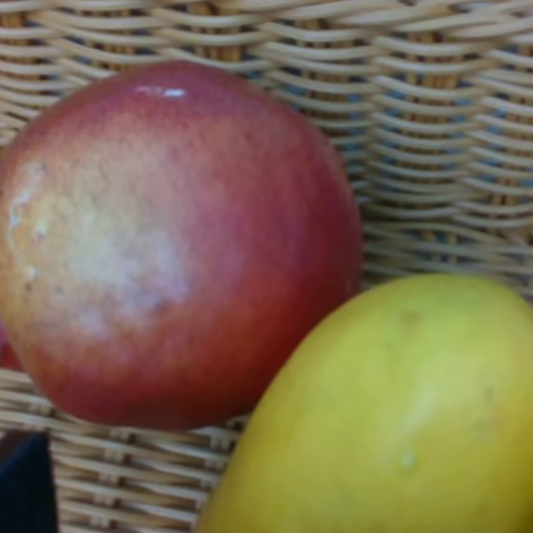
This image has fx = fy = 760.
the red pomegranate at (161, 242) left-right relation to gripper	Left
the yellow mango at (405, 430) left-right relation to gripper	Right
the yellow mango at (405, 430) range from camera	10 centimeters
